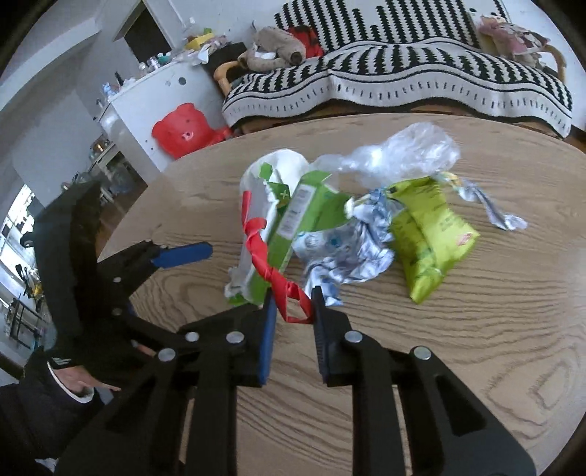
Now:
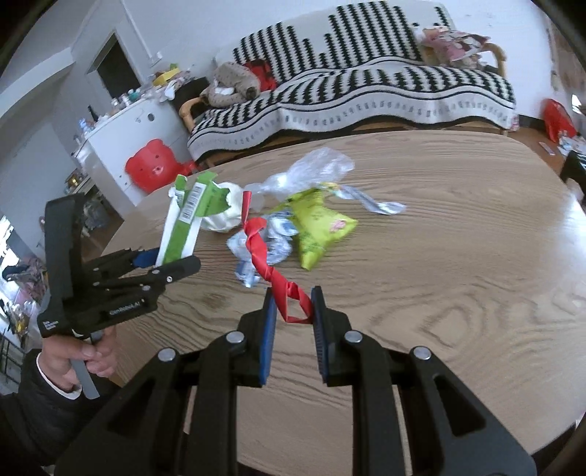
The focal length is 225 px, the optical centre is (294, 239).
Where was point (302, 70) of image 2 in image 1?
[352, 40]
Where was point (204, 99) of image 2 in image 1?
[242, 63]
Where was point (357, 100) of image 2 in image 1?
[418, 77]
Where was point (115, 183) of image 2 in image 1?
[141, 148]
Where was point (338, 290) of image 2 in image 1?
[457, 338]
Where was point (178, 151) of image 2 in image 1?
[211, 116]
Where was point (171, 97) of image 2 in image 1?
[205, 61]
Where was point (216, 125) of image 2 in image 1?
[256, 89]
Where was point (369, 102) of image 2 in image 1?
[431, 82]
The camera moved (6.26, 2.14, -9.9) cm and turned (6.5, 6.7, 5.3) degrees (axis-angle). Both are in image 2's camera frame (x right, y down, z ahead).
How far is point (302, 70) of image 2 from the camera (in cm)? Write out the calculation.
In image 1: (352, 40)
Lens distortion: too large to triangulate
Depth ≈ 106.5 cm
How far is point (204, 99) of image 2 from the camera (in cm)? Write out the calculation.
In image 1: (242, 63)
Lens distortion: too large to triangulate
Depth ≈ 109.6 cm
